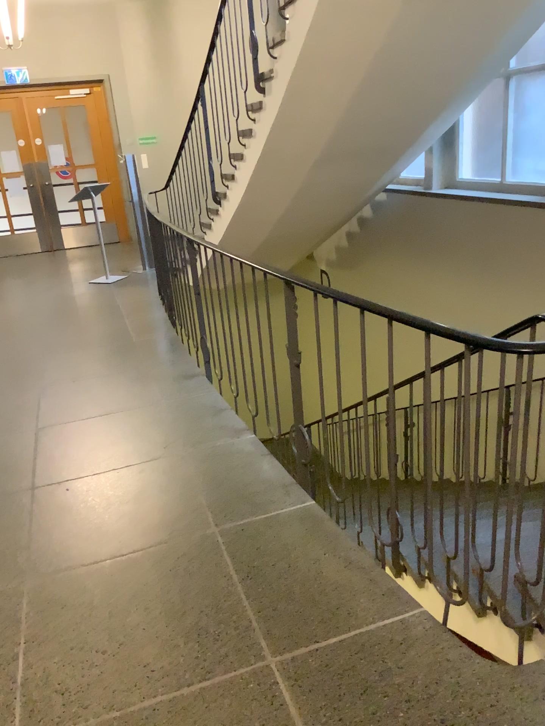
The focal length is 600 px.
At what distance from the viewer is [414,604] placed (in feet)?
6.21

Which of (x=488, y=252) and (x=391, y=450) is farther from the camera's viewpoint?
(x=488, y=252)

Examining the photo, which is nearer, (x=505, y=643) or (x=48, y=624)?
(x=505, y=643)

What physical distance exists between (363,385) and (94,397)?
2.17m

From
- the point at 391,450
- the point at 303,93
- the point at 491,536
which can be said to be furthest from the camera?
the point at 303,93

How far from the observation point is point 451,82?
3.84m

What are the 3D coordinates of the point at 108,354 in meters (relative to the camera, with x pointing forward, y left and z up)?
(4.45, 1.21, 0.00)

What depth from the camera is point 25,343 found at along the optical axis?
4.86 m

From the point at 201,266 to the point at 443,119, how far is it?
7.42ft

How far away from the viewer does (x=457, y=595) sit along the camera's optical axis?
2191 millimetres

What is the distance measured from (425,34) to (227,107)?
1934 millimetres

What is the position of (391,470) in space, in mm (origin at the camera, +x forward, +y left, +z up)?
(2336, -467, -449)

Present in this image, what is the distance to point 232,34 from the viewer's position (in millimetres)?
4371

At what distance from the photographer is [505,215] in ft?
15.1

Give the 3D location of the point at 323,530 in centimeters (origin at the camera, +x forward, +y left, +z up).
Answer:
(225, -20, -66)

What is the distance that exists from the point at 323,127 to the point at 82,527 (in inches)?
117

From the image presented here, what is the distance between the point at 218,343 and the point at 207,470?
838 millimetres

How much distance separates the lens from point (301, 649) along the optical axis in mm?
1731

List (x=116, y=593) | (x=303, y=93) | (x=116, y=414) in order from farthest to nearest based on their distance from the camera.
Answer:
(x=303, y=93)
(x=116, y=414)
(x=116, y=593)

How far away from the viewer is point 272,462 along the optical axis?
9.16ft

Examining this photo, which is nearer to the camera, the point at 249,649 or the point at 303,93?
the point at 249,649

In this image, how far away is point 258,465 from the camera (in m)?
2.77

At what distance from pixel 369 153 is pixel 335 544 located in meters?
3.26
